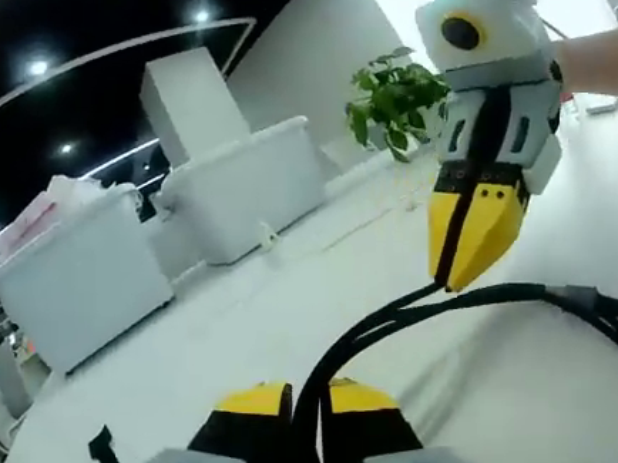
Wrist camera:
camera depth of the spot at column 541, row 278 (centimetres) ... 15.0
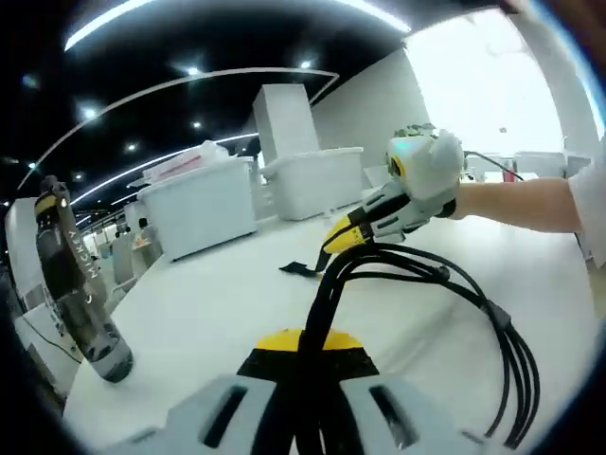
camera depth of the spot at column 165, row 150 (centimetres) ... 370.1
